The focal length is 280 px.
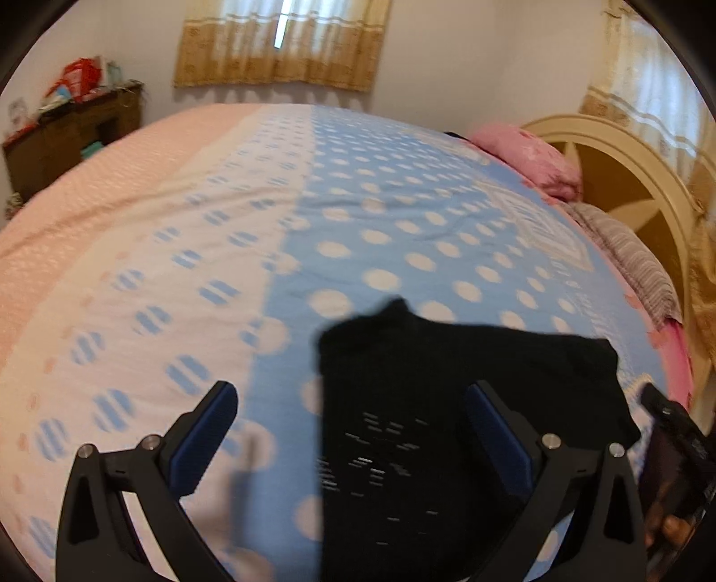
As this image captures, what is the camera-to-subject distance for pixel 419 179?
47.1cm

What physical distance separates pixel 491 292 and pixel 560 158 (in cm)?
121.8

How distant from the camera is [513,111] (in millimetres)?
1319

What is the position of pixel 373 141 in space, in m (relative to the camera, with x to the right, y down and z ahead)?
(0.064, -0.438, 0.643)

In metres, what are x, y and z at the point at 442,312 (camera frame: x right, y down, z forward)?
(0.081, 0.007, 0.230)

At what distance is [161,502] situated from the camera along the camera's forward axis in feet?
0.125

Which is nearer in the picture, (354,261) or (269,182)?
(354,261)

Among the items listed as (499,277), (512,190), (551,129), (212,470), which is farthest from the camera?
(551,129)

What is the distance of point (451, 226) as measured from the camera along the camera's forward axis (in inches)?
13.97

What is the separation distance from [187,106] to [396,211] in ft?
7.586

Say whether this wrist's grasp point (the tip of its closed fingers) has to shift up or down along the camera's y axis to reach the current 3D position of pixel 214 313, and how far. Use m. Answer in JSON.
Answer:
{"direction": "up", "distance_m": 0.028}

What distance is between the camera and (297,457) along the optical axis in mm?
133

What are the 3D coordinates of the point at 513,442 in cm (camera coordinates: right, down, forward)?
(5.1, 4.3, 6.6)

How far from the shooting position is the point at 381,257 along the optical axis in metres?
0.271

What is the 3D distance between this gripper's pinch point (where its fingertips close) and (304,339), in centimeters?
6.6

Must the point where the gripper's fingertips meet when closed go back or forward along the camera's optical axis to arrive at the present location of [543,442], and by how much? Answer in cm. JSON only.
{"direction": "back", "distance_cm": 7.0}

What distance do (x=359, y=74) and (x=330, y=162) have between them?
180.1 cm

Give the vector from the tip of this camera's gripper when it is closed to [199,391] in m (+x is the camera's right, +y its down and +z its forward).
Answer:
(-0.091, 0.018, 0.013)

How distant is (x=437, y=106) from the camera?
172.6cm

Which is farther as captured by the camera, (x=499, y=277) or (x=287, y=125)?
(x=287, y=125)

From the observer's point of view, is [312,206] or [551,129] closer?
[312,206]

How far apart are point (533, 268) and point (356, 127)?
72.4cm

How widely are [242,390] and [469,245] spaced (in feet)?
1.024

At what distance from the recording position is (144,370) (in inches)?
5.47

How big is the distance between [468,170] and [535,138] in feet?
2.436

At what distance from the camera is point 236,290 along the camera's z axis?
204 millimetres

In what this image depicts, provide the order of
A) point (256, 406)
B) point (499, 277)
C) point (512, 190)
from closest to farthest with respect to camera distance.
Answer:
point (256, 406) < point (499, 277) < point (512, 190)
